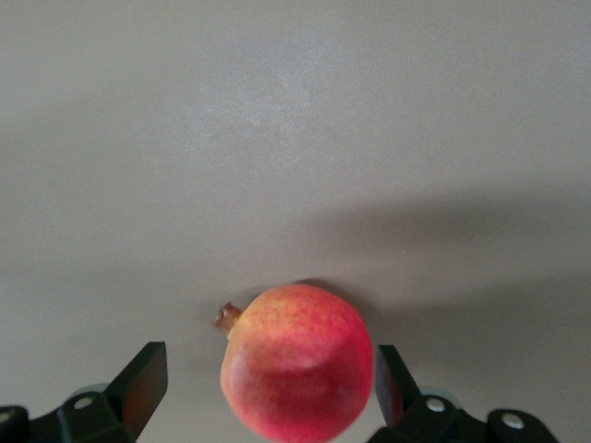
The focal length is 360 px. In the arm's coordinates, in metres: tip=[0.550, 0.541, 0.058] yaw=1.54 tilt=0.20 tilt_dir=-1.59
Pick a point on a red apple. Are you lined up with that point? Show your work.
Red apple: at (296, 370)
Spot straight below the gripper: (274, 352)
Gap right in the image ≈ 0.011 m
Gap up in the image ≈ -0.007 m
Image right, in the arm's axes = (cos(yaw), sin(yaw)) = (cos(1.54), sin(1.54)) = (0.031, 1.000)
Image up, in the arm's axes = (-sin(yaw), cos(yaw)) = (-1.000, 0.031)
Move = gap right × image right + gap up × image up = 0.011 × (0.031, 1.000) + (-0.007) × (-1.000, 0.031) = (0.007, 0.011) m
New position = tip + move = (0.550, 0.541) + (0.007, 0.011) = (0.557, 0.552) m
Length of the move = √(0.007² + 0.011²) = 0.013 m
Lined up (within 0.02 m)? 0.013 < 0.02, so yes
